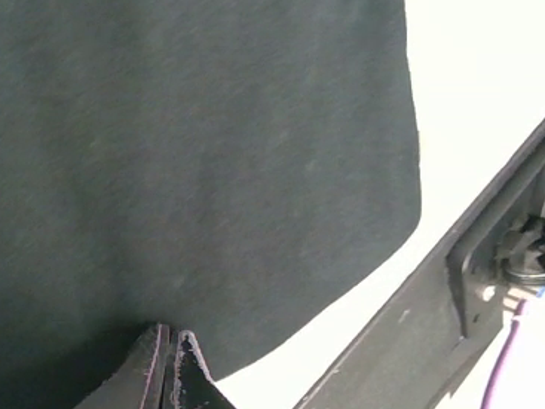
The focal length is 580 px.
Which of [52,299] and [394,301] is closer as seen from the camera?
[52,299]

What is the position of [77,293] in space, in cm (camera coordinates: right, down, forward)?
(-4.5, 2.1, 13.0)

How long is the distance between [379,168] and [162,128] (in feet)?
0.277

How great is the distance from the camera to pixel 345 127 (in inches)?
7.03

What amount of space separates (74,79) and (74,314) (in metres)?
0.054

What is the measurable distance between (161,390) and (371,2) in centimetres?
12.7

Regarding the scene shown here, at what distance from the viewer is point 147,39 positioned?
0.127 m

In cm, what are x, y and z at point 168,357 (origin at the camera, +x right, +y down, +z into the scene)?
(-2.2, 3.2, 11.7)

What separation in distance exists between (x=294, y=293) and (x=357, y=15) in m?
0.084

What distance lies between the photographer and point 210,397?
9.3 centimetres

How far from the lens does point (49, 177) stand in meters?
0.118

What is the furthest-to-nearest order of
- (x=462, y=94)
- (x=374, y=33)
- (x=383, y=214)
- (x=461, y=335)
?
(x=461, y=335) > (x=462, y=94) > (x=383, y=214) > (x=374, y=33)

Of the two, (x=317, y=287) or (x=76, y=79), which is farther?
(x=317, y=287)

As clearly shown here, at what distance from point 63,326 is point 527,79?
0.282 metres

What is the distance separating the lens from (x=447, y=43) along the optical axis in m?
0.254

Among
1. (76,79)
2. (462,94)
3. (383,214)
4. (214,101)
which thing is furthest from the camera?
(462,94)

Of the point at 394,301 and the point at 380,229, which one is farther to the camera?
the point at 394,301

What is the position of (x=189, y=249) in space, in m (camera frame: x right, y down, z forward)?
(-0.022, 0.012, 0.150)

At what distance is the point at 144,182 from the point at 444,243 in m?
0.207

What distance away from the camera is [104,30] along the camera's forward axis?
119 mm

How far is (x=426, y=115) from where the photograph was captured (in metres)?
0.259

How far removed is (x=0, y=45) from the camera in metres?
0.105

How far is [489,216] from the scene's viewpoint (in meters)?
0.325
